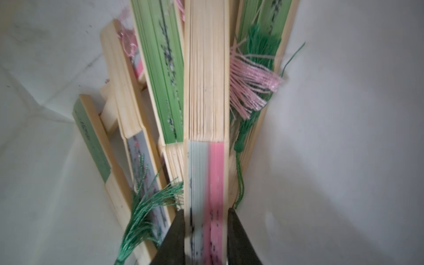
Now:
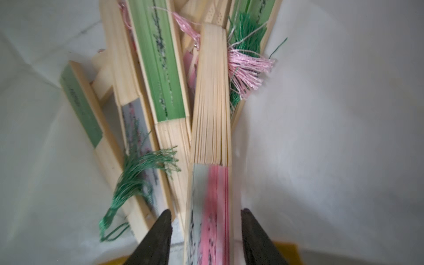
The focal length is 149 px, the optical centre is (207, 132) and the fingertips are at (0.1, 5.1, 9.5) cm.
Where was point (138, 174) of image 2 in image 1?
[146, 215]
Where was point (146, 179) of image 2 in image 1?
[154, 221]
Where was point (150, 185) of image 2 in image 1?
[159, 227]
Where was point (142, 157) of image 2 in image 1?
[149, 195]
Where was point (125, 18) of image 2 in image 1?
[124, 46]
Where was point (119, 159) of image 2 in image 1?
[126, 197]
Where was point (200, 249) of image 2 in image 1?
out of view
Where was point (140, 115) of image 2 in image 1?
[145, 149]
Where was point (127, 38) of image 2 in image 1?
[128, 67]
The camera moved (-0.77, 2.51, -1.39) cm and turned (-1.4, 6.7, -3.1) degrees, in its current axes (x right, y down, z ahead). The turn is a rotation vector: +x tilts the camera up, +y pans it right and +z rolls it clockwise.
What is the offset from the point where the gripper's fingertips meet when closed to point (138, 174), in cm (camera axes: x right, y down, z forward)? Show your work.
In image 1: (146, 215)
Lens distortion: small
Without the rotation = (146, 215) rotated by (1.4, -6.7, 3.1) degrees = (121, 211)
Disparity in y = 211 - 174 = 37 px
Pixels from centre = 211 - 132 = 79 px
Depth = (focal length * move down - pixels from centre * move ahead) / disparity = (149 * 2.51 - 79 * (-1.39)) / 37 = (373.99 - (-109.81)) / 37 = 483.8 / 37 = 13.1 cm
Right of the camera ~ -6.1 cm
Down from the camera ~ 3.5 cm
From the fingertips = (right, down, depth) - fingertips = (-6.1, 3.5, 13.1) - (0.1, 5.1, 9.5) = (-6.2, -1.6, 3.6) cm
Would the fingertips close on that exact spot? no
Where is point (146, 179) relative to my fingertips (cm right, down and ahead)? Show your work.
In image 1: (154, 221)
Lens distortion: small
Without the rotation = (154, 221) rotated by (1.4, -6.7, 3.1) degrees = (129, 217)
Disparity in y = 217 - 179 = 38 px
Pixels from centre = 217 - 132 = 85 px
Depth = (focal length * move down - pixels from centre * move ahead) / disparity = (149 * 2.51 - 85 * (-1.39)) / 38 = (373.99 - (-118.15)) / 38 = 492.14 / 38 = 13.0 cm
Right of the camera ~ -5.3 cm
Down from the camera ~ 3.9 cm
From the fingertips = (right, down, depth) - fingertips = (-5.3, 3.9, 13.0) - (0.1, 5.1, 9.5) = (-5.4, -1.2, 3.5) cm
Would the fingertips close on that exact spot? no
